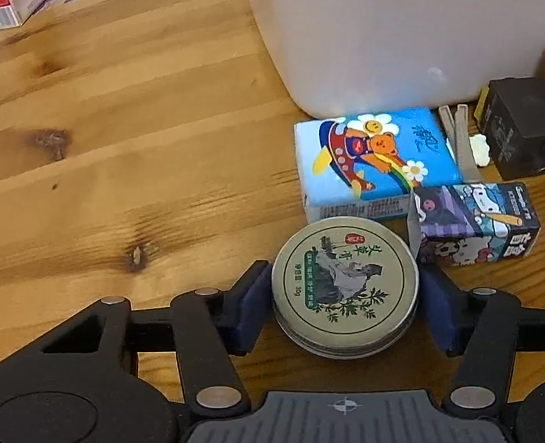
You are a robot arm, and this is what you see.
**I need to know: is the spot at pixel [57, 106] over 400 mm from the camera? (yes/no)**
No.

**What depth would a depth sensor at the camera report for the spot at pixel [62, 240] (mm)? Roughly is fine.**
195

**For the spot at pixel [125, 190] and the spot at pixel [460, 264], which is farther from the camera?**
spot at pixel [125, 190]

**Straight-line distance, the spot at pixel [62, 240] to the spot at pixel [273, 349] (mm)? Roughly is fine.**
117

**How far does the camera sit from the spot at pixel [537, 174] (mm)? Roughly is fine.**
175

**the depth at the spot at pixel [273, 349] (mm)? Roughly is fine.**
156

